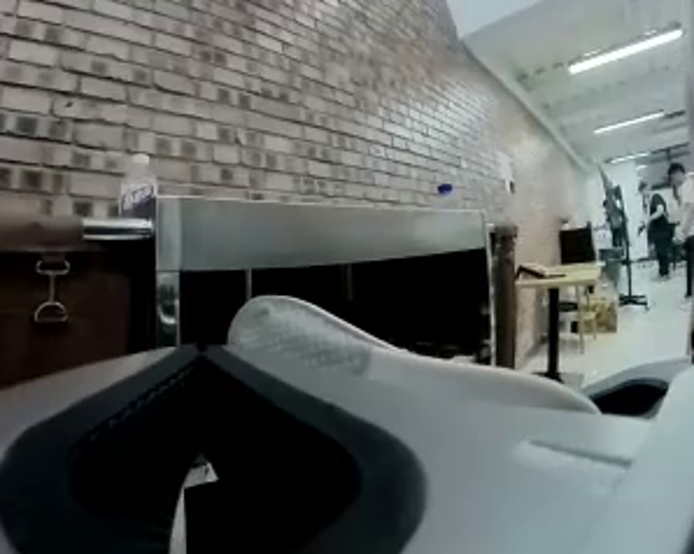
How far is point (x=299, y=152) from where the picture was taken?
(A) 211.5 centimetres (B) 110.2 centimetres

B

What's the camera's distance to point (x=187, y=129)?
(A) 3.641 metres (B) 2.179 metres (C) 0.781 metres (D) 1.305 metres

C

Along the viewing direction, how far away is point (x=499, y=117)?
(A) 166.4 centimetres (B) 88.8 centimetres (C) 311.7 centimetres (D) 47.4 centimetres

C

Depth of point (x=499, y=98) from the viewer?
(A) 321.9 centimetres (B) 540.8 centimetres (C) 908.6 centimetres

A

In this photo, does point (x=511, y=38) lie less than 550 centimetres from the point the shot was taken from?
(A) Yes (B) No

A

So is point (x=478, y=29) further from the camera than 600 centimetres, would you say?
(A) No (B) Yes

A

